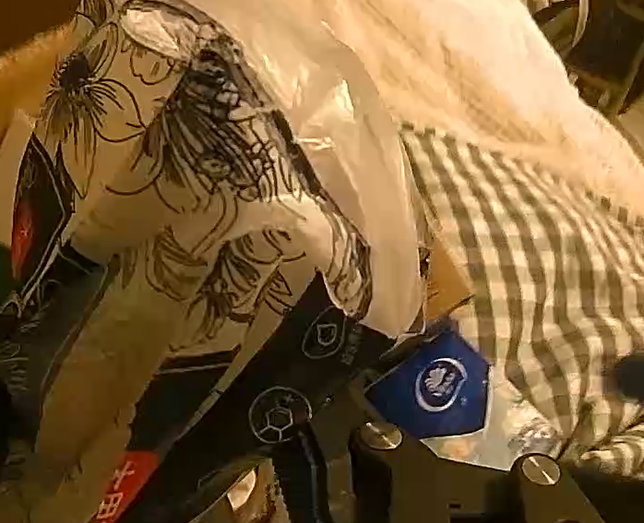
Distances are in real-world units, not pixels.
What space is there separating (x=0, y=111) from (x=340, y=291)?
0.381ft

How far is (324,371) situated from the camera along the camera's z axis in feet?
0.26

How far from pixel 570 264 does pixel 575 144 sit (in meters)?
0.24

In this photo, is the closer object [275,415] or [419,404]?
[275,415]

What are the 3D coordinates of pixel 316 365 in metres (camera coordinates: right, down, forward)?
(0.000, 0.014, 0.077)

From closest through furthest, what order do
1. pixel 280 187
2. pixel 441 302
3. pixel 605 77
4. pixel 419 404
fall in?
1. pixel 280 187
2. pixel 441 302
3. pixel 419 404
4. pixel 605 77

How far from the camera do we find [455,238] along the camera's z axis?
11.65 inches

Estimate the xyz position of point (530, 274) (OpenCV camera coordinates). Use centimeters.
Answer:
(11.2, 0.9, 28.9)

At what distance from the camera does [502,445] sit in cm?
22.3

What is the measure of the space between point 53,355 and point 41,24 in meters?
0.22

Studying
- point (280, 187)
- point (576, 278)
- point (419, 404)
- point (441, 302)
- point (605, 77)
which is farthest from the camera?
point (605, 77)

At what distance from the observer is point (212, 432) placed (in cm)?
8.1

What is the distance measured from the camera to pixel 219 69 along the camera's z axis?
67 mm

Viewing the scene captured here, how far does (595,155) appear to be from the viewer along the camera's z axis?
0.51 metres

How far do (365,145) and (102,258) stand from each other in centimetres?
4.0

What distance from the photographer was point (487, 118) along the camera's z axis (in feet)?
1.60

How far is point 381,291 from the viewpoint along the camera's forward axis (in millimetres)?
77

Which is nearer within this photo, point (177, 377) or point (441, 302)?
point (177, 377)

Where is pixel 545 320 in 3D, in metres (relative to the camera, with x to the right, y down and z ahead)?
(0.120, 0.033, 0.284)

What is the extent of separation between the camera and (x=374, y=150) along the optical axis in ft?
0.27

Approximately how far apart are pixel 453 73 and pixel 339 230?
1.557 ft

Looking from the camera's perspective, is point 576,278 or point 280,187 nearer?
point 280,187

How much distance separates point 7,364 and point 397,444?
6.3cm
